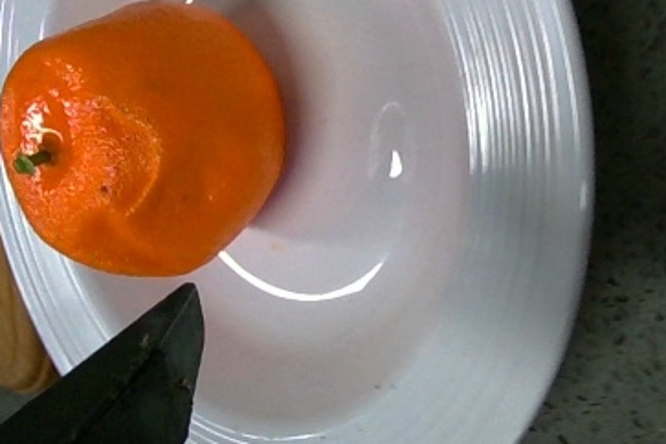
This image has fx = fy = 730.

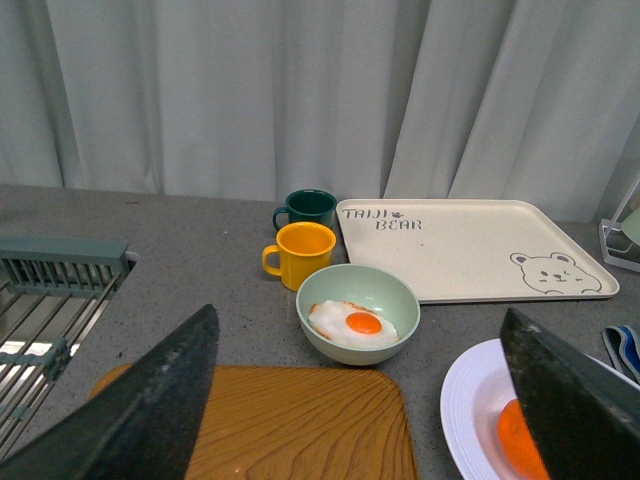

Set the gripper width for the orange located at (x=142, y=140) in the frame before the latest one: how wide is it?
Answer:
0.071 m.
